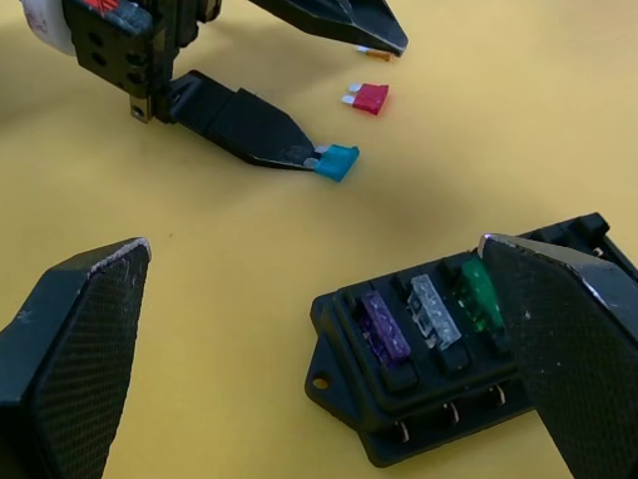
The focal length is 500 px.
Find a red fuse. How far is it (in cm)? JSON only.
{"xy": [369, 98], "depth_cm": 24.0}
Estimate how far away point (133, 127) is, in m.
0.229
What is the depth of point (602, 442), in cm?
6.8
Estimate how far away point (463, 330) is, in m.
0.140
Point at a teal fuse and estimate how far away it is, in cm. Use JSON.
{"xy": [337, 161], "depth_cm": 21.2}
